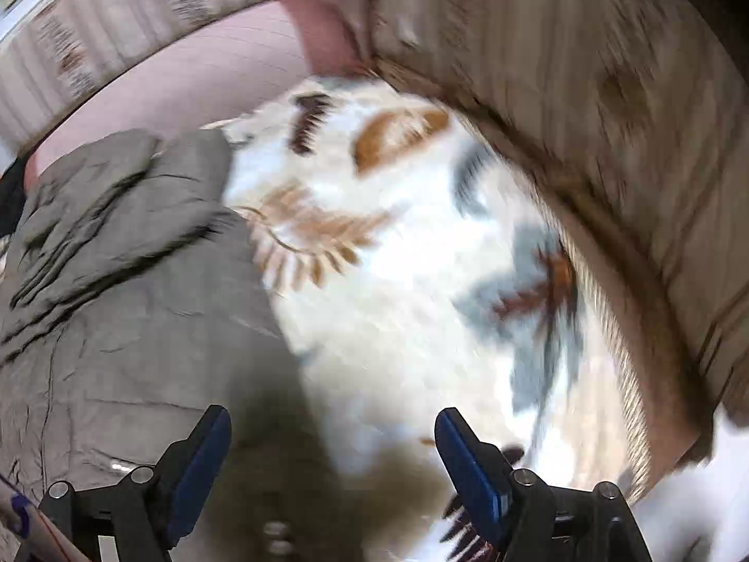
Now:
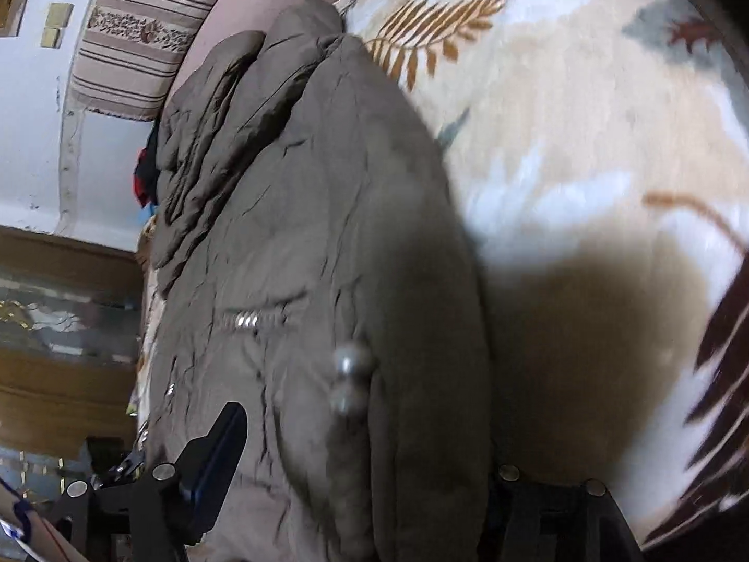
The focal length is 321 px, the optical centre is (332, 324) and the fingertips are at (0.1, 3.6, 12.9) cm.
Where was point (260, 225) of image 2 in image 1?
[127, 377]
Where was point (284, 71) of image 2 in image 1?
[173, 224]
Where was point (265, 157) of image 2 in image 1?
[128, 295]
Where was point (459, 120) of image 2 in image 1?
[311, 352]
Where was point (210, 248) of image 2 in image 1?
[55, 358]
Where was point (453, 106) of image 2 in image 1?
[308, 335]
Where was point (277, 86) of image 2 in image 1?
[161, 234]
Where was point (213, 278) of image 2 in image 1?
[64, 400]
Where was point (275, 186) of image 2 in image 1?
[146, 344]
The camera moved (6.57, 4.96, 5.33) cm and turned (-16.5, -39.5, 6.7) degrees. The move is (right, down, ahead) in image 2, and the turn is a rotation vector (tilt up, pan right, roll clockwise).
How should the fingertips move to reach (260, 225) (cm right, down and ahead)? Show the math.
In image 1: (127, 377)
Lens distortion: too large to triangulate
Depth ≈ 21.1 cm
Right of the camera ≈ -5.0 cm
Down from the camera ≈ -6.8 cm
From the fingertips = (right, down, depth) − fingertips = (-5.0, -6.8, 21.1) − (0.1, 3.6, 12.9) = (-5.1, -10.4, 8.2) cm
Would closing now pinch that exact spot? no
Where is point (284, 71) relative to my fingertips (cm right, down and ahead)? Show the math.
In image 1: (173, 224)
Lens distortion: too large to triangulate
Depth ≈ 20.8 cm
Right of the camera ≈ -4.1 cm
Down from the camera ≈ -21.5 cm
From the fingertips = (right, down, depth) − fingertips = (-4.1, -21.5, 20.8) − (0.1, 3.6, 12.9) = (-4.2, -25.1, 7.9) cm
Would closing now pinch that exact spot? no
